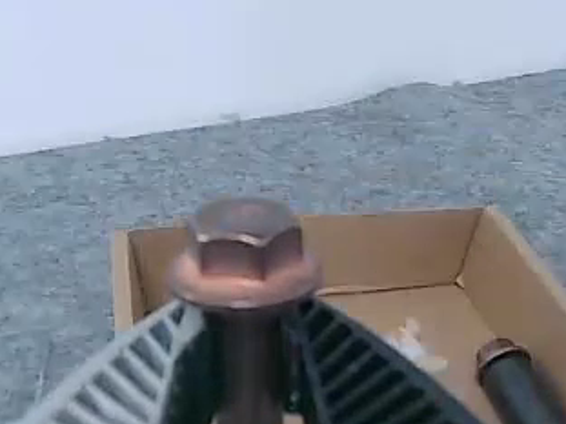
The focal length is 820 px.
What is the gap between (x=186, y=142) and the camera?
1.667 ft

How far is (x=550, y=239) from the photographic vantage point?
1.434ft

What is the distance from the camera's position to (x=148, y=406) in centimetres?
9.6

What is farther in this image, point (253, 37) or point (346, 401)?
point (253, 37)

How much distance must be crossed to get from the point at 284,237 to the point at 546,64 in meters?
0.549

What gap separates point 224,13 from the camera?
49.2 cm

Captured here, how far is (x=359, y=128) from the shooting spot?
0.532m

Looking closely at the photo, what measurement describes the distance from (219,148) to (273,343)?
397mm

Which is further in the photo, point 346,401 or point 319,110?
point 319,110

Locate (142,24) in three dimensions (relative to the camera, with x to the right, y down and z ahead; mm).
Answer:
(-80, -108, 477)

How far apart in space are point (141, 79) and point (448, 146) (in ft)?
0.638

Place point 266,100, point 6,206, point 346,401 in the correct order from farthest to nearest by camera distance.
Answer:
point 266,100 → point 6,206 → point 346,401

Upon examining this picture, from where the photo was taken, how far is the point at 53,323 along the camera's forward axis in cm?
36.8

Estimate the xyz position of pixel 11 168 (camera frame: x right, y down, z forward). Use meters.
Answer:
(-0.155, -0.025, 0.478)

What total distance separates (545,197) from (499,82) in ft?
0.502

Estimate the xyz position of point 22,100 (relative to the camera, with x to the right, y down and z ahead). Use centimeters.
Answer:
(-14.8, -6.3, 47.4)

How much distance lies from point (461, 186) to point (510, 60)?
16.4cm

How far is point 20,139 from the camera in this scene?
48.6 cm

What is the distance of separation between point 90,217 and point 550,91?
34.1 cm

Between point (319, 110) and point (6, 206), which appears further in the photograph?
point (319, 110)

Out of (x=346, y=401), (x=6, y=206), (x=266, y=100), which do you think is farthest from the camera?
(x=266, y=100)

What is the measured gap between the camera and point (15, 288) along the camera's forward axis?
389 millimetres

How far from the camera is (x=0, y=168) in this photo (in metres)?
0.478
